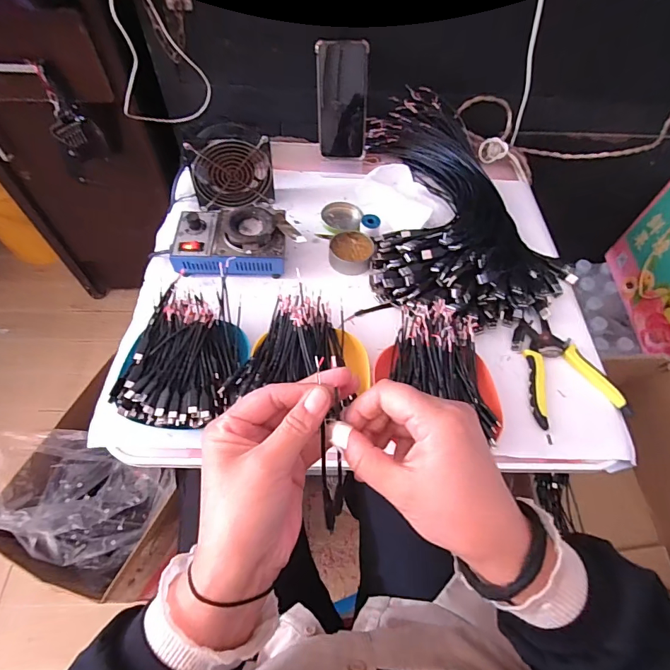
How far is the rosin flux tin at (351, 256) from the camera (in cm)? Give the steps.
Edges: (328, 252), (374, 252)
Physical size across the line of sight ≈ 6.6 cm
Size in pixels = 374 - 328 = 46 px
Focal length ≈ 400 px
Distance = focal length · physical size / size in pixels = 400 · 6.6 / 46 = 57.4 cm
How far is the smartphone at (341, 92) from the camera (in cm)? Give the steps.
Edges: (341, 39), (341, 158)
Physical size across the line of sight ≈ 19.2 cm
Size in pixels = 158 - 39 = 119 px
Distance = focal length · physical size / size in pixels = 400 · 19.2 / 119 = 64.5 cm
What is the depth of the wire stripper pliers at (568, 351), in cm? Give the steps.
Edges: (519, 323), (549, 428)
Physical size across the line of sight ≈ 13.7 cm
Size in pixels = √((549 - 519)² + (428 - 323)²) = 109 px
Distance = focal length · physical size / size in pixels = 400 · 13.7 / 109 = 50.3 cm
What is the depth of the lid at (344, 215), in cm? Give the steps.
Edges: (320, 216), (362, 216)
Physical size across the line of sight ≈ 6.7 cm
Size in pixels = 362 - 320 = 42 px
Distance = focal length · physical size / size in pixels = 400 · 6.7 / 42 = 63.8 cm
